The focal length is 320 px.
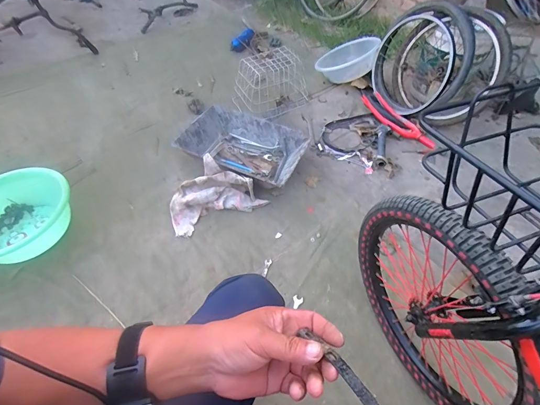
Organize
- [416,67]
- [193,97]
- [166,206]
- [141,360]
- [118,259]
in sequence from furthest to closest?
[193,97] → [416,67] → [166,206] → [118,259] → [141,360]

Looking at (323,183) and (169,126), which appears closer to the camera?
(323,183)

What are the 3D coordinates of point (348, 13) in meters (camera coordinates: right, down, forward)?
(0.489, -1.169, 1.970)

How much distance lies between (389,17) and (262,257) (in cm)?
168.5

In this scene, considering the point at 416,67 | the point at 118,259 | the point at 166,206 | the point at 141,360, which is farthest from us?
the point at 416,67

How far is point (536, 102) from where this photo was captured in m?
1.378

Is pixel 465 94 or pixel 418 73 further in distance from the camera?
pixel 465 94

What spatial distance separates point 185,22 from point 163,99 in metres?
0.831

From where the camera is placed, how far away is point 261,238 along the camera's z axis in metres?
1.095

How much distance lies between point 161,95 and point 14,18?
0.843 meters

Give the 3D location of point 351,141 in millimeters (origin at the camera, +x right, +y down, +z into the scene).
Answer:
(358, -266, 1391)

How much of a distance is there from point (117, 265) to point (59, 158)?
2.031 feet

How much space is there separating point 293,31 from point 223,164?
117.7 centimetres

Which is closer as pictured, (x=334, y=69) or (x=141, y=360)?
(x=141, y=360)

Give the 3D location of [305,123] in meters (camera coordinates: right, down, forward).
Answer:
(0.164, -0.365, 1.456)

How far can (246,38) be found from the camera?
1.808 m

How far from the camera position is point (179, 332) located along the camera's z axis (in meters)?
0.326

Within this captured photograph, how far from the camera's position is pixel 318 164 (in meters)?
1.321

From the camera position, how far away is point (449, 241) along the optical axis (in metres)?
0.525

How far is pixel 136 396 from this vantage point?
305 millimetres

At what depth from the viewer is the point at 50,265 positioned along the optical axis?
0.995 meters

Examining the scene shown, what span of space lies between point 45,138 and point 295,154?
1092 millimetres

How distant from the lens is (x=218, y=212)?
1.147m
